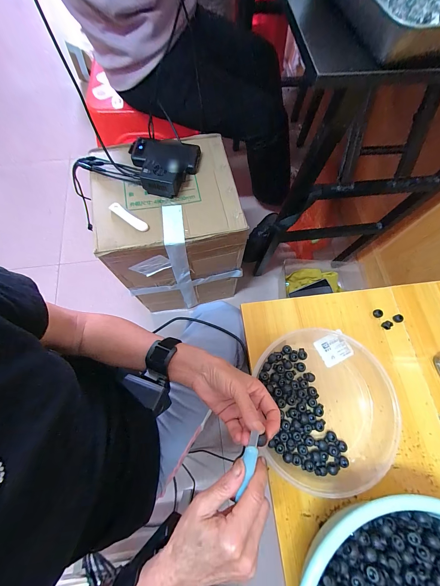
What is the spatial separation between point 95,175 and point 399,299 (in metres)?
0.69

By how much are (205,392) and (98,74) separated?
2.780 feet

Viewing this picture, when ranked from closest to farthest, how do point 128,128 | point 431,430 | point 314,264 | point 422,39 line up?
1. point 422,39
2. point 431,430
3. point 128,128
4. point 314,264

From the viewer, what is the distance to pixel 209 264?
65.5 centimetres

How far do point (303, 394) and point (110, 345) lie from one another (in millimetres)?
311

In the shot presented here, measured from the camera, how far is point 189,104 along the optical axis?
674mm

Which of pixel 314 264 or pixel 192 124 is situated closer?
pixel 192 124

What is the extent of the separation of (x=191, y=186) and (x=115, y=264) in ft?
0.82

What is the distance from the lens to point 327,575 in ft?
0.91

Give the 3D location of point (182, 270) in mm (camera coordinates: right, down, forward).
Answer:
(-102, -62, 636)

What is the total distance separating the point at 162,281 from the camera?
688mm

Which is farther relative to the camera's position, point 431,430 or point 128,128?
point 128,128

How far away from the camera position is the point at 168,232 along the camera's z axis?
0.50 meters

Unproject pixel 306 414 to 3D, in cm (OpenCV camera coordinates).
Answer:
(13.7, 19.4, 37.6)

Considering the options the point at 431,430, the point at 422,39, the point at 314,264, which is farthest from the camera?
the point at 314,264

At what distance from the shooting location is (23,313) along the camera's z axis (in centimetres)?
24.9

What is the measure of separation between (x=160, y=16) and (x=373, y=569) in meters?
0.92

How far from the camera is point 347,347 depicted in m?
0.42

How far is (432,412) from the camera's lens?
394mm

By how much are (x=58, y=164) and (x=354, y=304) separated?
142.7 cm

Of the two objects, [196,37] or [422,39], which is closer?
[422,39]

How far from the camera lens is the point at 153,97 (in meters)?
0.57

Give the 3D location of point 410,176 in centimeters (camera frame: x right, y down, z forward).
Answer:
(43.5, -26.5, 53.9)
